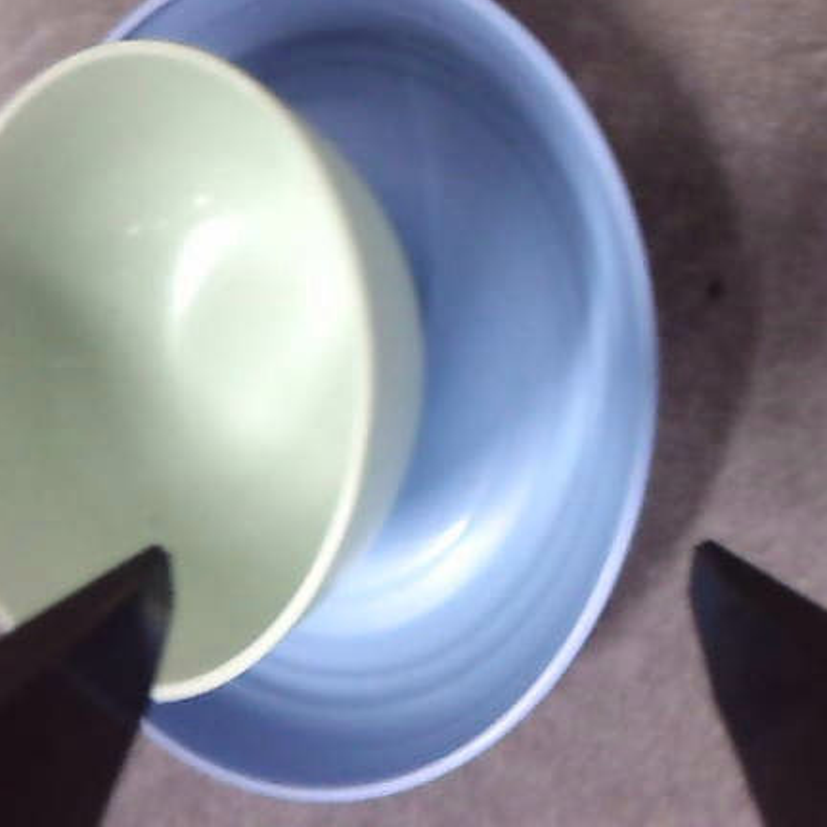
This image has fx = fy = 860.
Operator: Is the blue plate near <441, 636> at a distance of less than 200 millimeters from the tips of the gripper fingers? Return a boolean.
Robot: True
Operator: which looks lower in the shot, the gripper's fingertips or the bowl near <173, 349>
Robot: The gripper's fingertips
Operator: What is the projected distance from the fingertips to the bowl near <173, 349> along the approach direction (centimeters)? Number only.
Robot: 12.8
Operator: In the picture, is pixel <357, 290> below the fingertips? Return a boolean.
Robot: False
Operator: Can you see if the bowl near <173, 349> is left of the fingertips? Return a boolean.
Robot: True
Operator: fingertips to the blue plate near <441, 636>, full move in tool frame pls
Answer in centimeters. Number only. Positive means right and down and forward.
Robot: (0.2, 6.3, 6.4)
